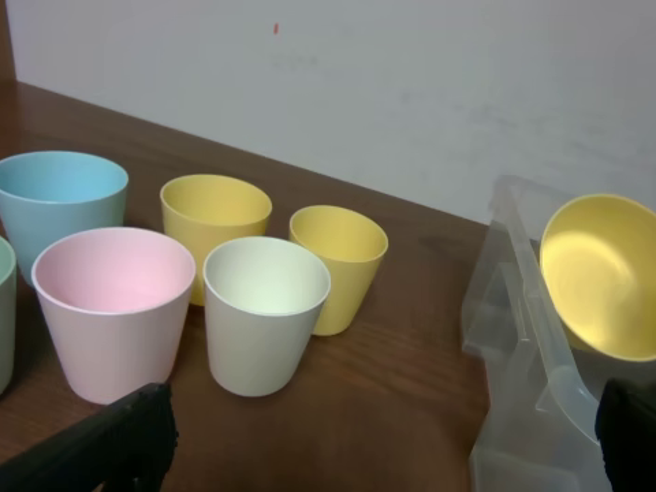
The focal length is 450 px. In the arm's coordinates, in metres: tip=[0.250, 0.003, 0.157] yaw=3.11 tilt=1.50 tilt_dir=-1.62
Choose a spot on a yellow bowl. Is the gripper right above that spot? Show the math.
Yellow bowl: pixel (615, 258)
Going straight down, the gripper lands: below the picture
Offset right in the picture: about 0.206 m
Offset up in the picture: about 0.226 m
Picture right, in the arm's axes = (cos(yaw), sin(yaw)) = (cos(3.11), sin(3.11)) = (-1.000, 0.032)
Picture up, in the arm's axes = (-sin(yaw), cos(yaw)) = (-0.032, -1.000)
Move = offset right * picture right + offset up * picture up = 0.206 * (-1.000, 0.032) + 0.226 * (-0.032, -1.000) = (-0.213, -0.219) m
Target = tip + move = (0.250, 0.003) + (-0.213, -0.219) = (0.037, -0.216) m
Length of the move = sqrt((-0.213)^2 + (-0.219)^2) = 0.305 m
Lined up (within 0.02 m)? 0.305 >= 0.02, so no
